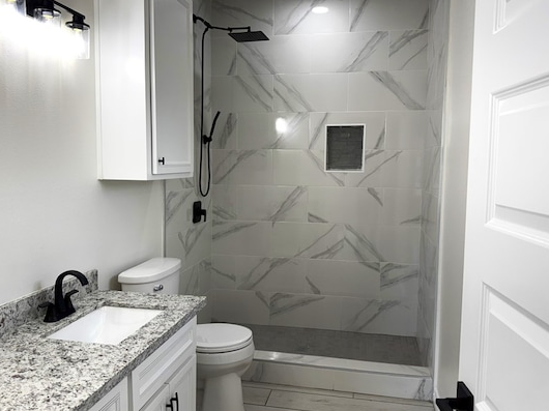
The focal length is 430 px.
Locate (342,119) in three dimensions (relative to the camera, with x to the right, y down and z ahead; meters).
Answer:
(0.55, -0.69, 3.44)

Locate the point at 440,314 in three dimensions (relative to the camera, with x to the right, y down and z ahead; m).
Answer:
(0.97, 0.63, 2.51)

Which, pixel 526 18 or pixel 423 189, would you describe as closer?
pixel 526 18

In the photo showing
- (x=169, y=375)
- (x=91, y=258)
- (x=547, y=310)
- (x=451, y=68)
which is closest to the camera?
(x=547, y=310)

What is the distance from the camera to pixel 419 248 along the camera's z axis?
3411 millimetres

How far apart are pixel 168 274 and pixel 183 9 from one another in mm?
1477

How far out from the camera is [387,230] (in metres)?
3.46

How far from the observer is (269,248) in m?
3.68

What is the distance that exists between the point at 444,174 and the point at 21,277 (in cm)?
217

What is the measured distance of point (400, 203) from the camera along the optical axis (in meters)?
3.42

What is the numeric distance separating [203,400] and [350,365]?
963mm

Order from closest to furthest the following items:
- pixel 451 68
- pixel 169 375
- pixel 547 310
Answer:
pixel 547 310
pixel 169 375
pixel 451 68

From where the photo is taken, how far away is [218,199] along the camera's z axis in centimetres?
372

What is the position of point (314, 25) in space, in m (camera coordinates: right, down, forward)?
(0.32, -1.45, 3.42)

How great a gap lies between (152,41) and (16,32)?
61 cm

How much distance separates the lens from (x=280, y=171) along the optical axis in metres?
3.59

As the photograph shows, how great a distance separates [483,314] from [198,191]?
2.75 meters

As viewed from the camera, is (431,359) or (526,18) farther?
(431,359)

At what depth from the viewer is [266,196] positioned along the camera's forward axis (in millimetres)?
3638

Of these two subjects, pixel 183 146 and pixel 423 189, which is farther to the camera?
pixel 423 189

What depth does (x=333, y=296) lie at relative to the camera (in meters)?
3.60

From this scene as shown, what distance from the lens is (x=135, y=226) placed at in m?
2.38

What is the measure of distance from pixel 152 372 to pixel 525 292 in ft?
4.26
